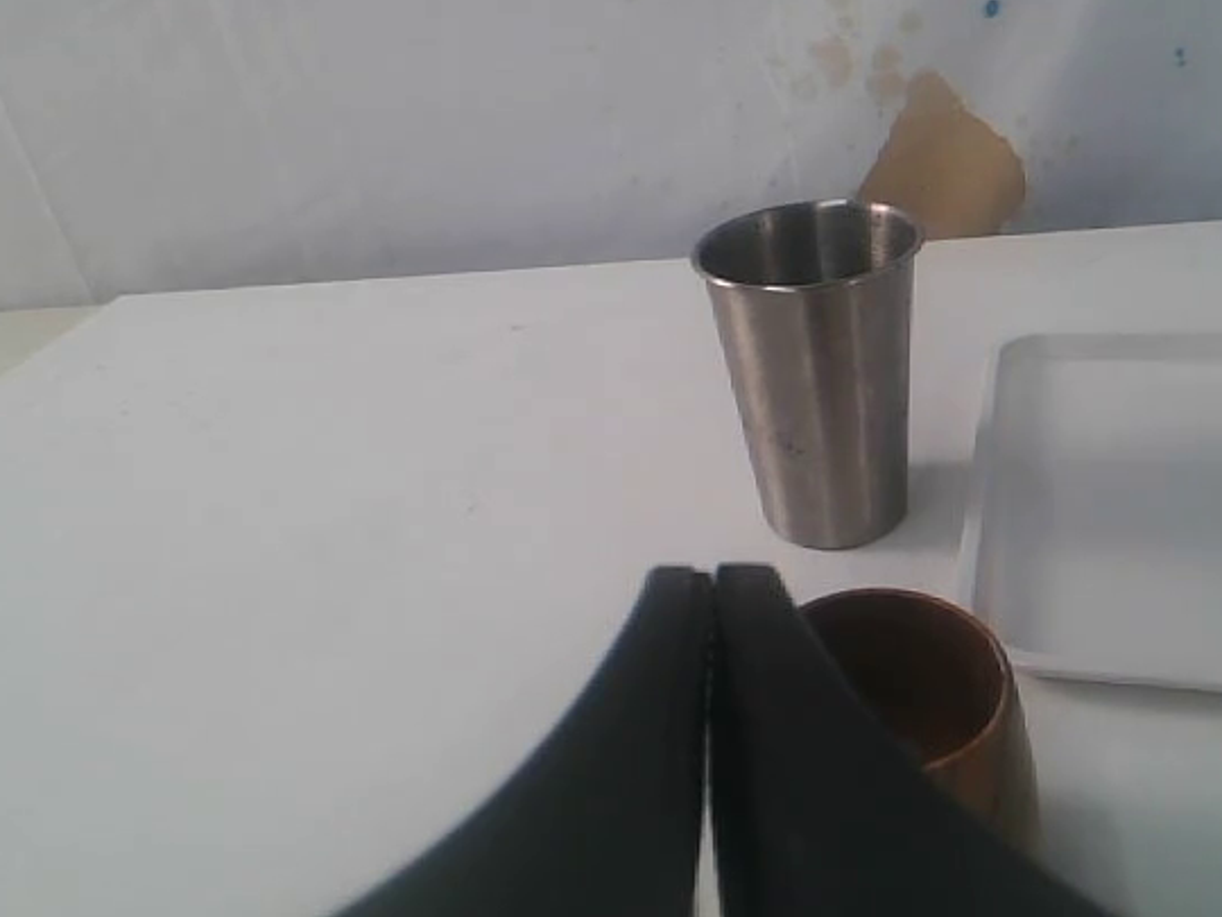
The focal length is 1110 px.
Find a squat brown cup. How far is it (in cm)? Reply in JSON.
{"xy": [933, 682], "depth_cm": 29.1}
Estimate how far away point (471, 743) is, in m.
0.366
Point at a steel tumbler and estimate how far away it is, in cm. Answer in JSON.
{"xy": [813, 370], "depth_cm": 38.2}
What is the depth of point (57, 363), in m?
0.710
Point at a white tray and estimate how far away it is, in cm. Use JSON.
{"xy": [1205, 519], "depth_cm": 41.8}
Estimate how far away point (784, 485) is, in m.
0.420
